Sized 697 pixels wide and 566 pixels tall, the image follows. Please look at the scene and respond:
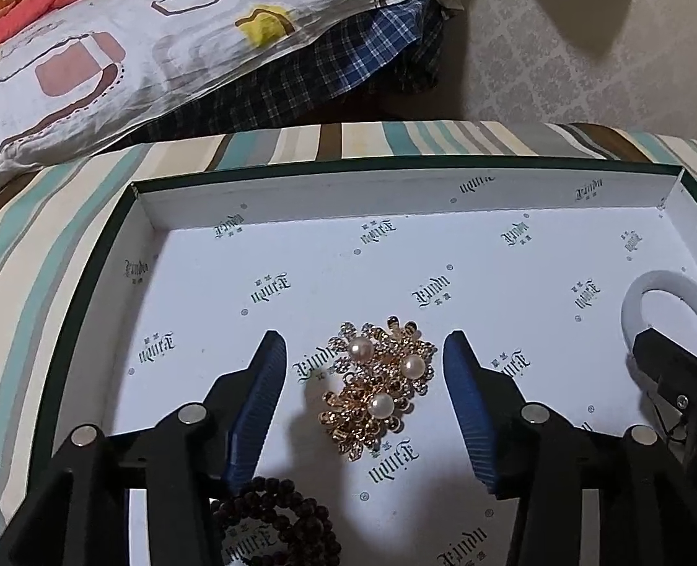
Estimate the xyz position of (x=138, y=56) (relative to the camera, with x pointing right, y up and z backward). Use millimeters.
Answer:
(-279, 285, -376)

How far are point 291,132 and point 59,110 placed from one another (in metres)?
0.31

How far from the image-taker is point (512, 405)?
81 millimetres

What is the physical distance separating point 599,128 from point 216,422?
1.210 feet

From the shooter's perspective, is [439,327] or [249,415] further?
[439,327]

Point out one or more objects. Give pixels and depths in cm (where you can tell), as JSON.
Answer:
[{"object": "dark bead bracelet", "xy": [291, 539]}, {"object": "bangle", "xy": [675, 316]}, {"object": "bed", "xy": [87, 51], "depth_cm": 36.4}, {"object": "shallow green-rimmed box", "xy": [402, 169], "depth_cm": 17.2}]

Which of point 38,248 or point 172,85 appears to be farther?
point 172,85

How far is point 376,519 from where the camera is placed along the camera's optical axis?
0.369 ft

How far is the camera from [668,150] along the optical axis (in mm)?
261

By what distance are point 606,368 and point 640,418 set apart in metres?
0.03

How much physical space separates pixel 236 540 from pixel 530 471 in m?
0.10

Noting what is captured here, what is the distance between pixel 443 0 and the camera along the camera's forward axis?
0.62 meters

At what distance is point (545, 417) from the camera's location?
0.07 meters

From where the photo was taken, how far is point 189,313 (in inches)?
6.43

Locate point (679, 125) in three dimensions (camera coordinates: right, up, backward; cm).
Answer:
(64.5, 28.8, -48.2)

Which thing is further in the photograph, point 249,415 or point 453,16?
point 453,16

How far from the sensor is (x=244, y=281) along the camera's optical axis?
17.3cm

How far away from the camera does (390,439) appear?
12.9 centimetres
